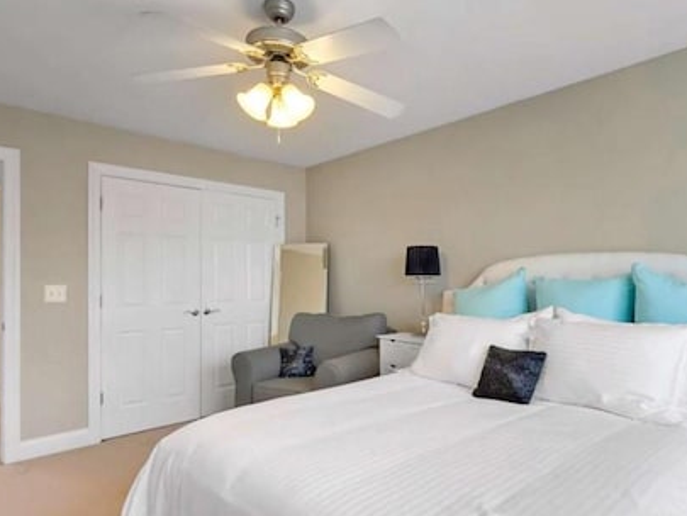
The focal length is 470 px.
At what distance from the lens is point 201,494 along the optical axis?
1.36 metres

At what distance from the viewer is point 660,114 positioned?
7.91ft

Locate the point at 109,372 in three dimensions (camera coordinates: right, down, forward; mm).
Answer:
(-1770, 894, 3744)

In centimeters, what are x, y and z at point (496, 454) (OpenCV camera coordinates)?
(46, 58, 132)

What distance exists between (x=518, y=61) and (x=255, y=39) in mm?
1440

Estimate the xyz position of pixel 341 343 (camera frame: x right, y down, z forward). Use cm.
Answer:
(0, 68, 363)

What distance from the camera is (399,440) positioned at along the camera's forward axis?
1446 mm

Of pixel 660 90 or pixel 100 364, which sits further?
pixel 100 364

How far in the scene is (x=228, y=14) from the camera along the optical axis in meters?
2.18

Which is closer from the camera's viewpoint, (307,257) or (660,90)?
(660,90)

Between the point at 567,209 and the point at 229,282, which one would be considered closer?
the point at 567,209

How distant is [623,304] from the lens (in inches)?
87.5

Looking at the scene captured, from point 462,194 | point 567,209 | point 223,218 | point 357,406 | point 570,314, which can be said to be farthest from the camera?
point 223,218

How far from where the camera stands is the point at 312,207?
4890 millimetres

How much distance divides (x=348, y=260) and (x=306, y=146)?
108cm

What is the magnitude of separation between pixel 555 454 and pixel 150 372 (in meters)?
3.43

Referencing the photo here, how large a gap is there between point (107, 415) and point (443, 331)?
2.78 m

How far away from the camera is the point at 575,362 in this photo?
6.07ft

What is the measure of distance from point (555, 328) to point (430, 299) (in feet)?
5.50

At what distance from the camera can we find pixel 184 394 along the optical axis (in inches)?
161

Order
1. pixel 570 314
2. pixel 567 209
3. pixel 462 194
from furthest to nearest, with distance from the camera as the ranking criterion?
pixel 462 194, pixel 567 209, pixel 570 314

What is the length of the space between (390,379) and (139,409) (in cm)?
250

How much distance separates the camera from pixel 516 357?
198 centimetres
